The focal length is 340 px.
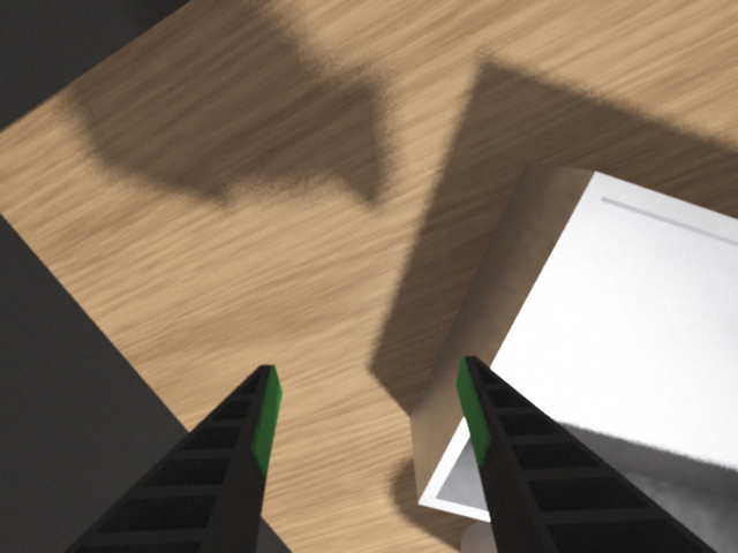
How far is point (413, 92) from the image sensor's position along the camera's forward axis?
15.4 cm

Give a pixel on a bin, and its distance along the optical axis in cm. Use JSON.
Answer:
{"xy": [602, 343], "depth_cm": 19.3}

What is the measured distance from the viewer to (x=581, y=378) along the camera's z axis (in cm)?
20.2

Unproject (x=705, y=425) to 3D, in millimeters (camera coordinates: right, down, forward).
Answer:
(207, 92, 212)

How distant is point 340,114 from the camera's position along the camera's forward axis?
0.518 ft

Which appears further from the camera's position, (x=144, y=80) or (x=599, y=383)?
(x=599, y=383)

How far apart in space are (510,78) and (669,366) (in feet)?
0.601

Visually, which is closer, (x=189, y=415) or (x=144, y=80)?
(x=144, y=80)

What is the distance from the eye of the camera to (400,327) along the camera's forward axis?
0.198m

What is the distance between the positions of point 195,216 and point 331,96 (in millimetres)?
91

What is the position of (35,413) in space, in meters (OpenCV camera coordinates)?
(-1.178, 0.482, 1.213)

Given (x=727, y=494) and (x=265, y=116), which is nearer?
(x=265, y=116)

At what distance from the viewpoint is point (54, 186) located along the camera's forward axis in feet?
0.574

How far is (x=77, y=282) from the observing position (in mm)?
195

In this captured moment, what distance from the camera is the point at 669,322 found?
0.187m

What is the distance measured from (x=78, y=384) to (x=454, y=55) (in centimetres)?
150.3

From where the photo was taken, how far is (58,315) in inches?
41.77

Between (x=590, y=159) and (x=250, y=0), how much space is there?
6.52 inches
